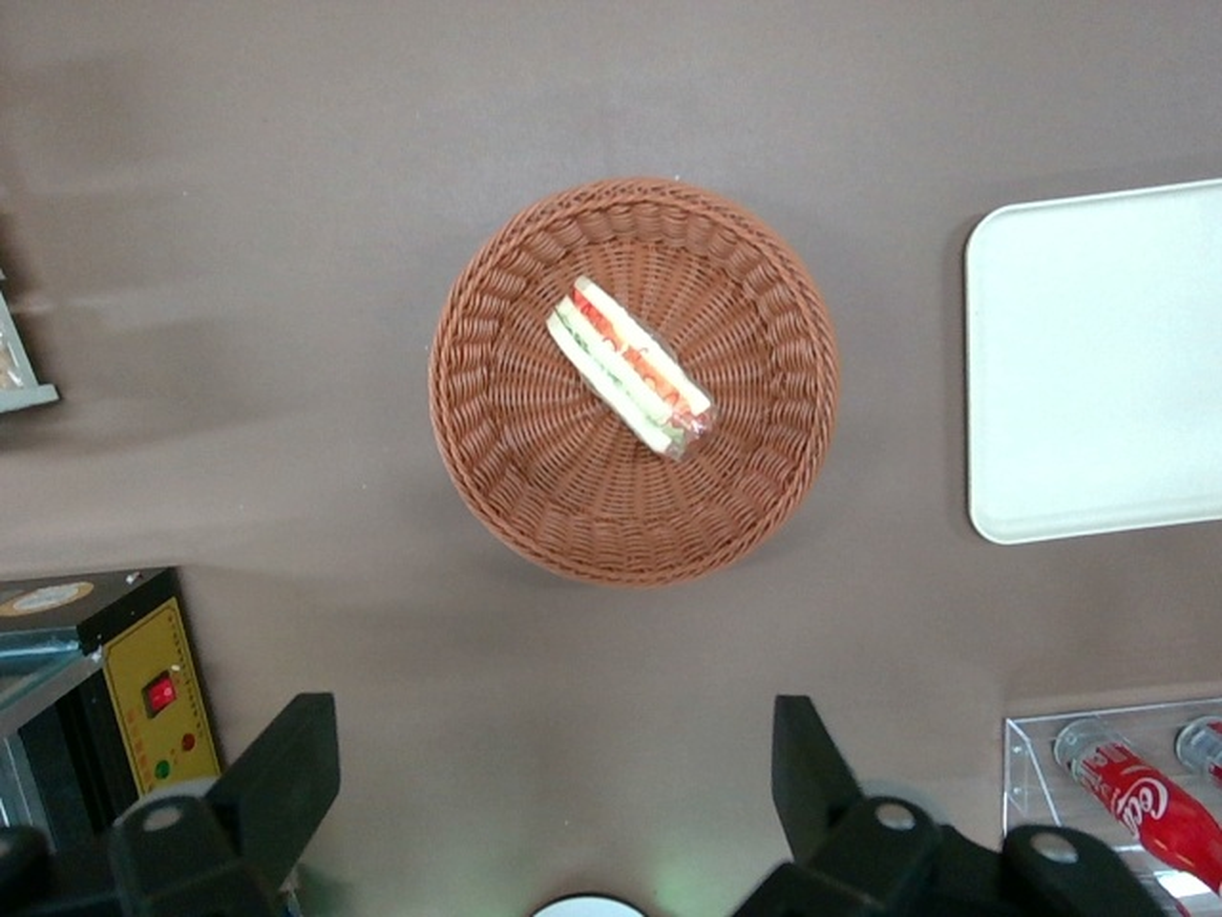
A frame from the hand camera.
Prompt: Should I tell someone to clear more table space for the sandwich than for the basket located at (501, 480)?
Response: no

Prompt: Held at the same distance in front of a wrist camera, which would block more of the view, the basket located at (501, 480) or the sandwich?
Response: the basket

